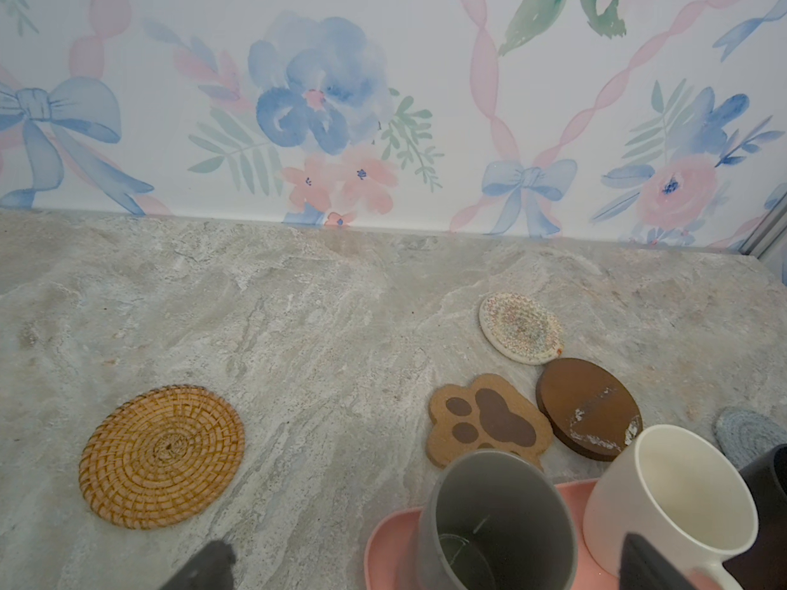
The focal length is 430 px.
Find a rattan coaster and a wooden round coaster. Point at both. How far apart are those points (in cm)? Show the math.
Rattan coaster: pixel (163, 451), depth ≈ 31.3 cm
Wooden round coaster: pixel (591, 409), depth ≈ 41.8 cm
Gap in the image plane ≈ 35.5 cm
Depth gap = 41.8 - 31.3 = 10.5 cm
Straight-line distance = √(gap in the image plane² + depth gap²) = √(35.5² + 10.5²) = 37.0 cm
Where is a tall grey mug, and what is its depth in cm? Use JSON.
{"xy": [489, 559], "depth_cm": 30.1}
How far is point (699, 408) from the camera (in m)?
0.46
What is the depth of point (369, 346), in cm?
42.6
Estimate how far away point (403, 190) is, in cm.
56.3
